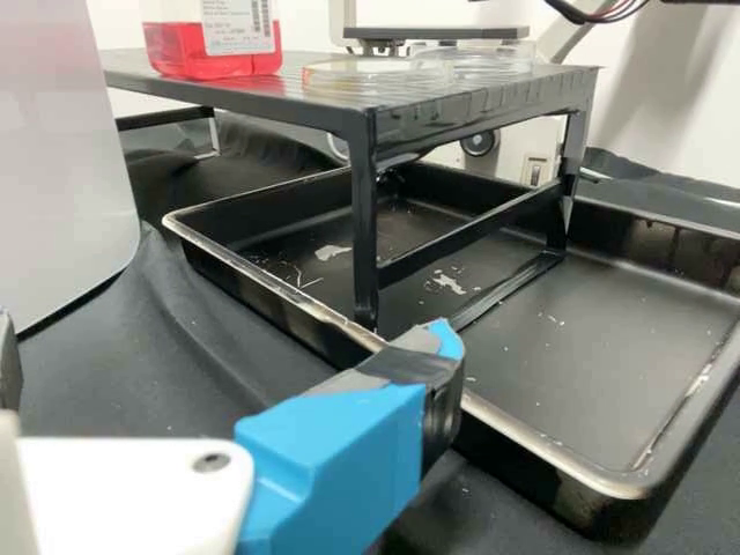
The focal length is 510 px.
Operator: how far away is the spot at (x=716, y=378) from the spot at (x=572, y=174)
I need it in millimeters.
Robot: Approximately 220 millimeters.
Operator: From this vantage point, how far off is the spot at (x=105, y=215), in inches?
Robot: It's roughly 15.1 inches from the lens.
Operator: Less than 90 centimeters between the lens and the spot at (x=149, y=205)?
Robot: yes
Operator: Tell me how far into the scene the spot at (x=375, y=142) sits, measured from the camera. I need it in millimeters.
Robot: Around 229 millimeters.
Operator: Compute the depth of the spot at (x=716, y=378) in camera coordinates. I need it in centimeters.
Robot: Approximately 22.3 centimeters.
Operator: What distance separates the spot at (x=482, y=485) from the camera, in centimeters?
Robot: 22.4 centimeters.
